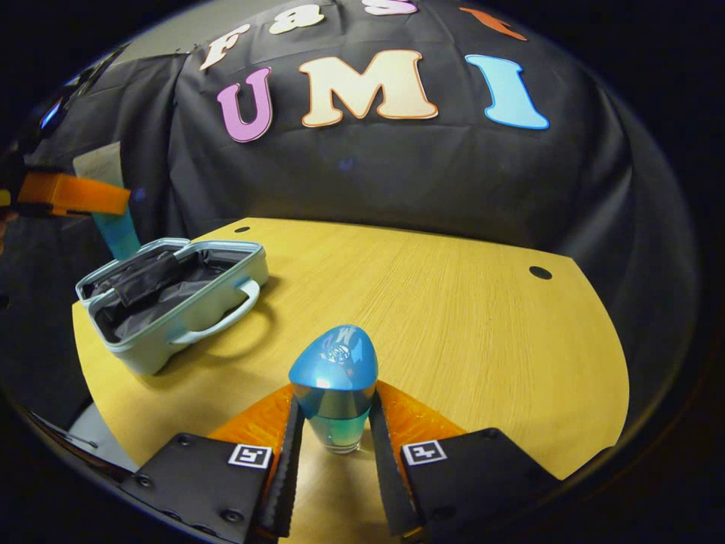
In this picture, how far from the camera is the spot at pixel x=353, y=386 (cm)? Return JSON.
Answer:
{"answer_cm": 8.7}
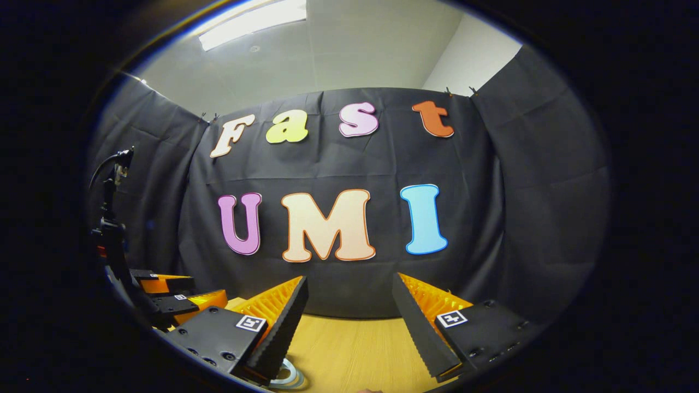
In this picture, how far from the camera is the spot at pixel x=468, y=221 (cm)? Return JSON.
Answer:
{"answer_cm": 62.0}
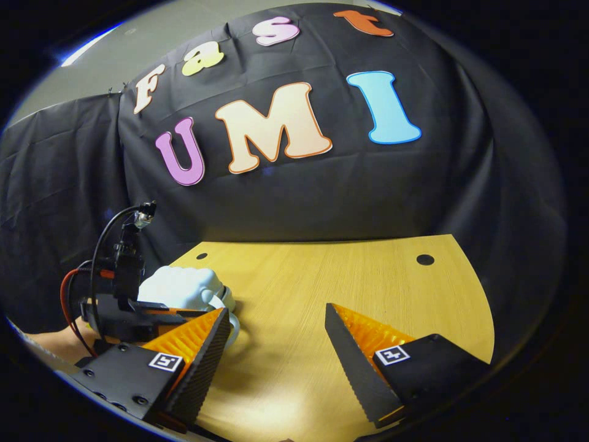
In this picture, how far from the camera is the spot at pixel x=369, y=111 (cm)? Return JSON.
Answer:
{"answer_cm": 49.4}
